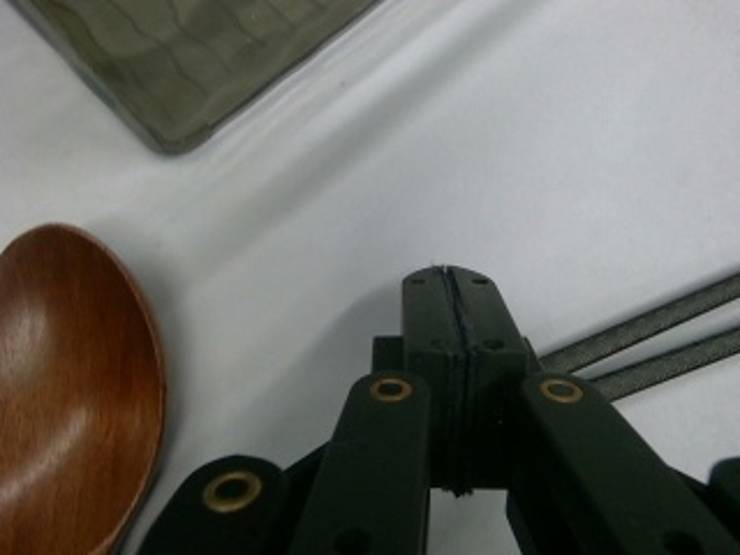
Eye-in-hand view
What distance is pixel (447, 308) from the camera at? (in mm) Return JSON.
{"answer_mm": 86}
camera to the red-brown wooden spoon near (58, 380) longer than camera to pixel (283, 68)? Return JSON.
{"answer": false}
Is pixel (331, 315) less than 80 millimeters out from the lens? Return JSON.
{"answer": false}
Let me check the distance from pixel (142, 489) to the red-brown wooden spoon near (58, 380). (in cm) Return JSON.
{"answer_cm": 2.9}
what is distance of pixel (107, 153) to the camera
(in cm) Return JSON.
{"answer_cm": 13.5}
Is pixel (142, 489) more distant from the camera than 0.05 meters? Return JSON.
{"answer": true}
